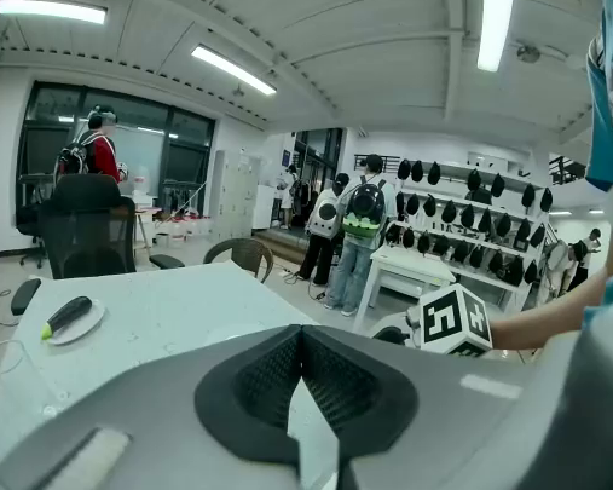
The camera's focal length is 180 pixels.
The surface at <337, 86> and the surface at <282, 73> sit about 0.90 meters from each other.
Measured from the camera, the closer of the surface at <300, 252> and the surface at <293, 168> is the surface at <300, 252>.
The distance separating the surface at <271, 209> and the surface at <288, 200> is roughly 0.48 meters.
